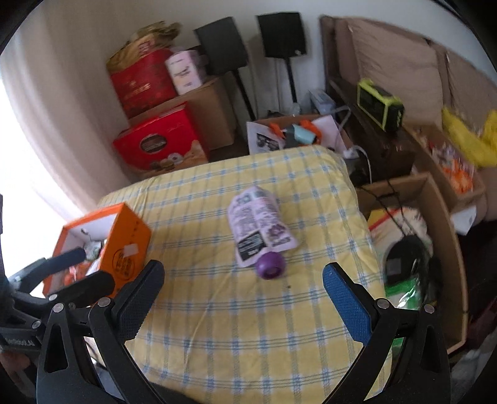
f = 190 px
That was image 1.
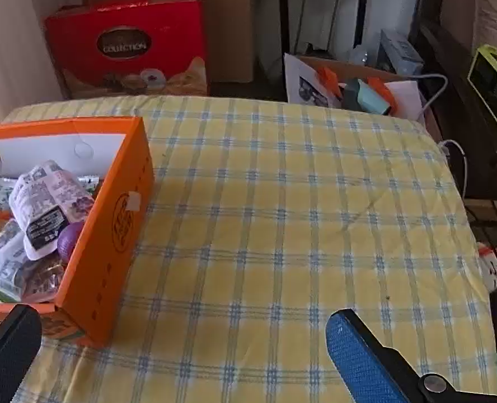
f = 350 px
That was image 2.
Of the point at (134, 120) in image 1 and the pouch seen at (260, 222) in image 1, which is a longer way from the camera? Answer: point at (134, 120) in image 1
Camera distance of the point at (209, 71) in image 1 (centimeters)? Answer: 65.2
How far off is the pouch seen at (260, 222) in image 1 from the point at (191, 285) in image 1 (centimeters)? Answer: 11.6
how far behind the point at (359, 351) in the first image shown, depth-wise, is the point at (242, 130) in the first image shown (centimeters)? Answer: 80.6
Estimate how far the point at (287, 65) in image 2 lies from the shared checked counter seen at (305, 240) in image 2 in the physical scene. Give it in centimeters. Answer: 52.8
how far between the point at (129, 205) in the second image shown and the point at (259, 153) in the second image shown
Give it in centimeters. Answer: 15.6
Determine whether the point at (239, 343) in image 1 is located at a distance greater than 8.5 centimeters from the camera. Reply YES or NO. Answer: YES
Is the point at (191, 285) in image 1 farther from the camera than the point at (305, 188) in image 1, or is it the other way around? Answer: point at (305, 188) in image 1
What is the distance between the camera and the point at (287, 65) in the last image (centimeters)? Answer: 69.9
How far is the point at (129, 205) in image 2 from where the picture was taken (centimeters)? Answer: 24.4
